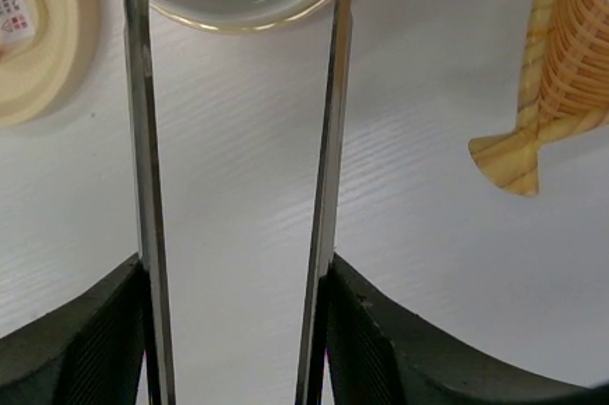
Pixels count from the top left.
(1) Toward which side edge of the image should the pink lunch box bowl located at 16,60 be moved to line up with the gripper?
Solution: Right.
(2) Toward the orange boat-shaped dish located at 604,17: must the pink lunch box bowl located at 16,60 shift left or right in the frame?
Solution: Right.
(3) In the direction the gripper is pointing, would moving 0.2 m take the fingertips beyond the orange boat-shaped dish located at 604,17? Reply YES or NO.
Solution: YES.
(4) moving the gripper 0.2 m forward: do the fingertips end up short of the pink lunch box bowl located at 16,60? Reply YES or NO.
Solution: NO.
